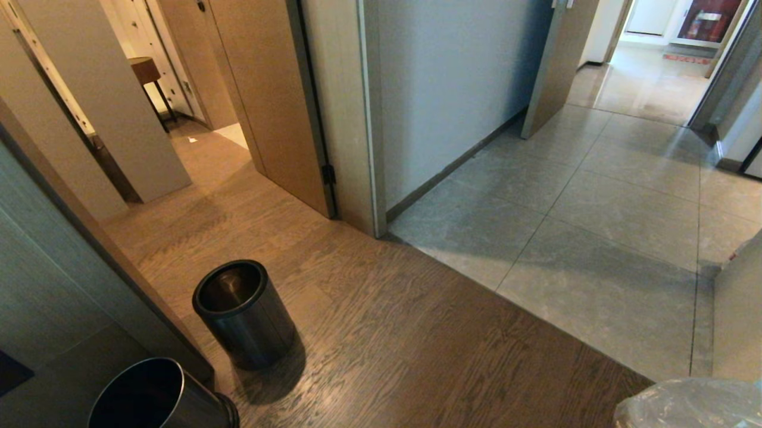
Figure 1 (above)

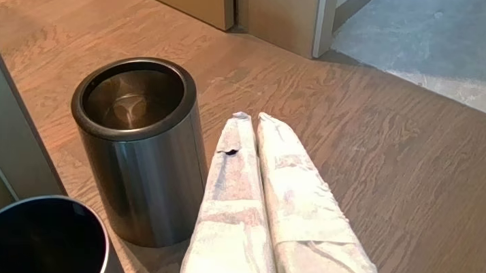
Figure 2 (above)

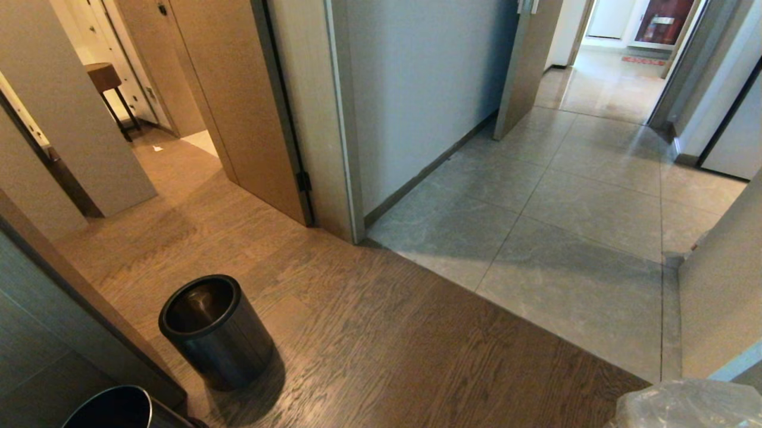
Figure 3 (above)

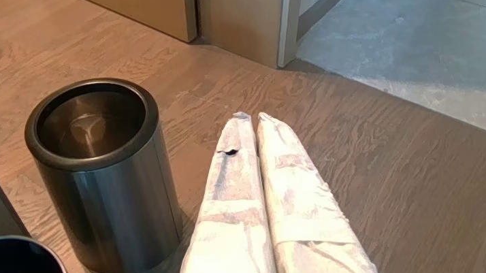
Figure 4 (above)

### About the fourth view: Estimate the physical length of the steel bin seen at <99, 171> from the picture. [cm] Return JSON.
{"value_cm": 37.0}

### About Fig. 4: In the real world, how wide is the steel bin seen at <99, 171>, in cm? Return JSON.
{"value_cm": 19.5}

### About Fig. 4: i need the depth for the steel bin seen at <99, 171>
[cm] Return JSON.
{"value_cm": 64.0}

